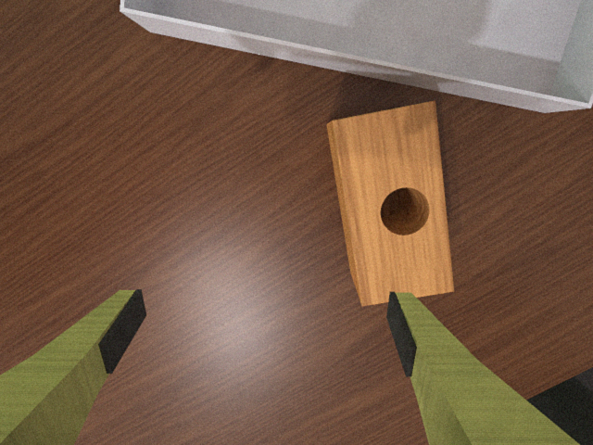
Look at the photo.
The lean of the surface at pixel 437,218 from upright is 90°.
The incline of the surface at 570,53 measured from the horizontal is 90°.
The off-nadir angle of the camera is 13°.
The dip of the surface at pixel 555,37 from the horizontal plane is 0°.
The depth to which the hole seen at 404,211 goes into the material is 5 centimetres.
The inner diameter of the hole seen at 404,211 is 3 centimetres.
